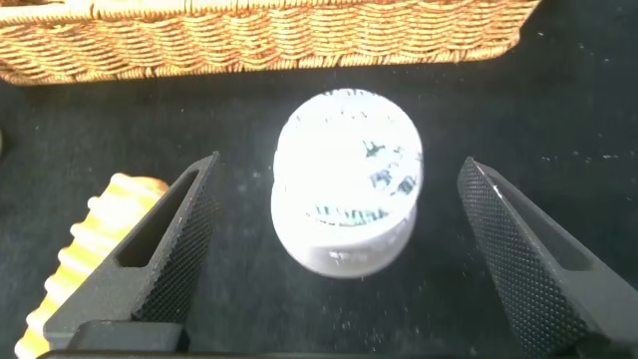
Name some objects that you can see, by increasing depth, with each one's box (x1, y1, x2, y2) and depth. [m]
- yellow wavy object: [15, 174, 168, 359]; 0.185 m
- wicker basket: [0, 0, 539, 85]; 0.201 m

